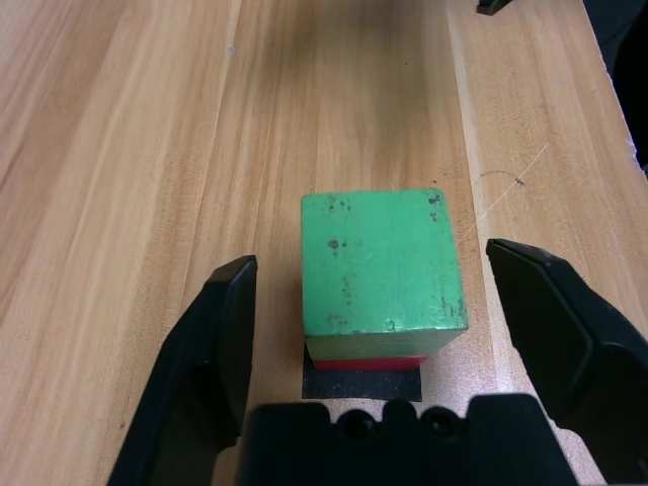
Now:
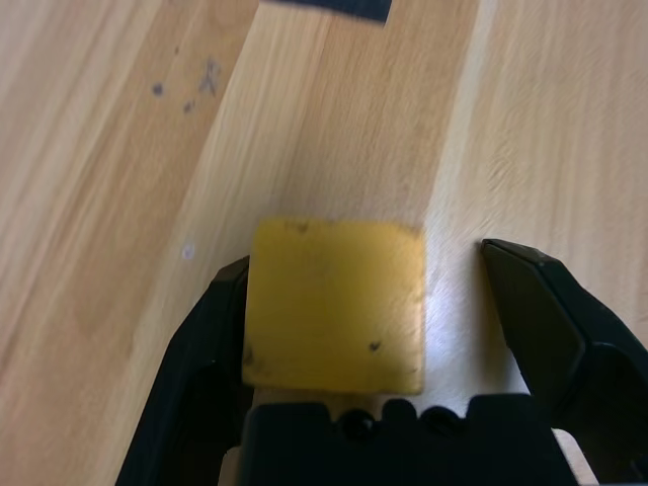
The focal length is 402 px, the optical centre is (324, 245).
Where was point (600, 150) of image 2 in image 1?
out of view
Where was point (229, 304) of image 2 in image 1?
on the gripper
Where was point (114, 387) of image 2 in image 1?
out of view
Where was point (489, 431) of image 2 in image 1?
on the gripper
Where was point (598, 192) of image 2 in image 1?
out of view
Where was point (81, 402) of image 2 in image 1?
out of view
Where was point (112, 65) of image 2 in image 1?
out of view
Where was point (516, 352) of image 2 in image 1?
on the gripper
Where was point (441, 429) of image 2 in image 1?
on the gripper
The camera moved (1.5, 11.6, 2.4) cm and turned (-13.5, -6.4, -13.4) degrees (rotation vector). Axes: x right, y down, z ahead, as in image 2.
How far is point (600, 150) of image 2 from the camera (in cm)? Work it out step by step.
Same point in image 1: out of view, so can't triangulate
Depth by eye ≈ 13.3 cm
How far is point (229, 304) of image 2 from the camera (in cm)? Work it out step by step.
Same point in image 1: it moves with the camera, so can't triangulate
Depth by eye ≈ 8.9 cm
